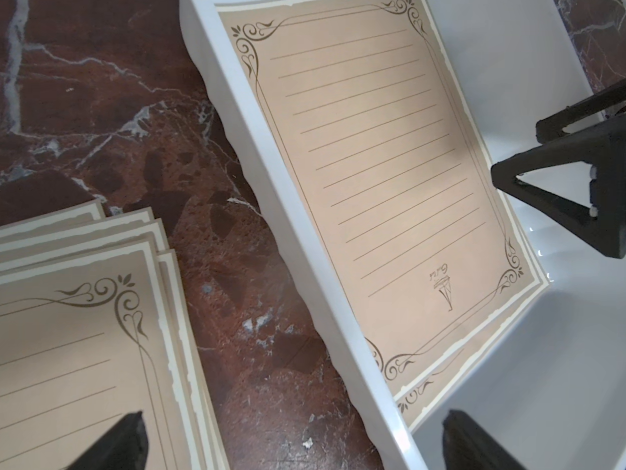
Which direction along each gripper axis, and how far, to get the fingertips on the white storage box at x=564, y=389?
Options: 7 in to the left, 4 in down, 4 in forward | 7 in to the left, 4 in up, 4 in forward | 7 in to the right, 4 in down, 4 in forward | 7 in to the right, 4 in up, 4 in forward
7 in to the right, 4 in down, 4 in forward
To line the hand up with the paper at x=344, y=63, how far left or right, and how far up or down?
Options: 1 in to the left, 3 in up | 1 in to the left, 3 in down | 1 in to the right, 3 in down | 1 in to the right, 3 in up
1 in to the right, 3 in up
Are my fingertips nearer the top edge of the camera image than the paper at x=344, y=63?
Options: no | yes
no
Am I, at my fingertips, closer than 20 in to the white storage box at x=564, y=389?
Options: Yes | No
Yes
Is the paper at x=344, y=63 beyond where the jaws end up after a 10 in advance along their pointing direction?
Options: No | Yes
No
